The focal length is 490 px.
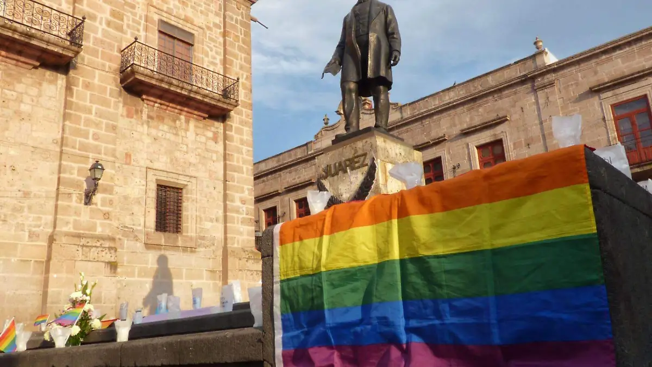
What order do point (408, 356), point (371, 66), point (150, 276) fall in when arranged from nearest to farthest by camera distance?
point (408, 356) → point (371, 66) → point (150, 276)

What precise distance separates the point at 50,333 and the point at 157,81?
6722mm

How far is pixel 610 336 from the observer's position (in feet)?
6.27

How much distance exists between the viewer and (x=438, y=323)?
239 cm

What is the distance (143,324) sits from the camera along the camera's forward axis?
5312 mm

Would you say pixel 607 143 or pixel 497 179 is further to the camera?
pixel 607 143

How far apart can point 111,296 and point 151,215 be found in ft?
6.65

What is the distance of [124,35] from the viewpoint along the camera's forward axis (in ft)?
37.8

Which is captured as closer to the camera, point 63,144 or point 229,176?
point 63,144

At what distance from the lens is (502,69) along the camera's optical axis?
17.2 m

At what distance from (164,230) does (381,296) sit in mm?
9655

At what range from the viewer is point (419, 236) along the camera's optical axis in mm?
2561

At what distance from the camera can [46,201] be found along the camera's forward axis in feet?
31.3

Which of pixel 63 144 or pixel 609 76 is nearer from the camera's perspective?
pixel 63 144

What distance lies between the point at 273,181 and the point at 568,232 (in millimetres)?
21794

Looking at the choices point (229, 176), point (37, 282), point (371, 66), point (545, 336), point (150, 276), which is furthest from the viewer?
point (229, 176)

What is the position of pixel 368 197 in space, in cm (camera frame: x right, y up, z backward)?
(41, -13, -472)

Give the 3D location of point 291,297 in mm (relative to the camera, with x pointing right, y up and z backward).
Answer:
(-216, -713, -3051)

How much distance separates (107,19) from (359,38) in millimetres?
8114

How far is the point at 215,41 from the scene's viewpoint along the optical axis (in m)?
13.6

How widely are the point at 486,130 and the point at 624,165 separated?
596 inches

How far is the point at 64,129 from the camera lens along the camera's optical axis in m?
9.99

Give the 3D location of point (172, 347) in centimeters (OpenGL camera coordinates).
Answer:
(-121, -130, -385)
